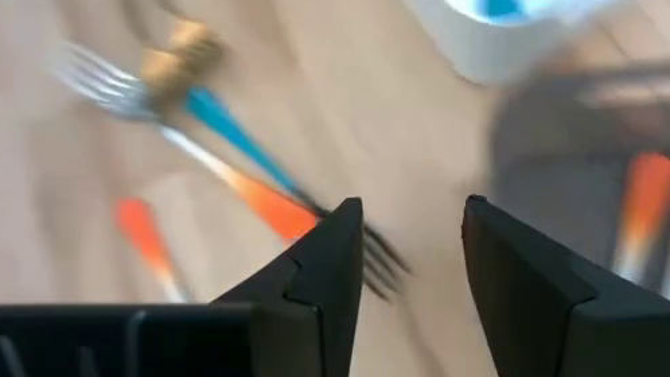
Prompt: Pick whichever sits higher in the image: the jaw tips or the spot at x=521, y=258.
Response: The jaw tips

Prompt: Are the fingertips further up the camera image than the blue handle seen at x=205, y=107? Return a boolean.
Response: False

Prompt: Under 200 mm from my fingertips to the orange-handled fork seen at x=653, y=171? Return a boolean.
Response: True

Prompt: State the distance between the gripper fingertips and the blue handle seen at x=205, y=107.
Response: 198 mm

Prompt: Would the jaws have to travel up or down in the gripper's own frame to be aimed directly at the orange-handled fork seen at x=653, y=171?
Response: Down

